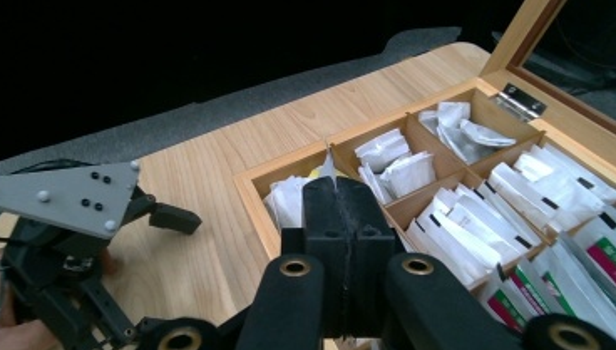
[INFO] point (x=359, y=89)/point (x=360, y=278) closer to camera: point (x=360, y=278)
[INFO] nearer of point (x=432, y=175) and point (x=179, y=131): point (x=432, y=175)
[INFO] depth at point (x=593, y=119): 26 cm
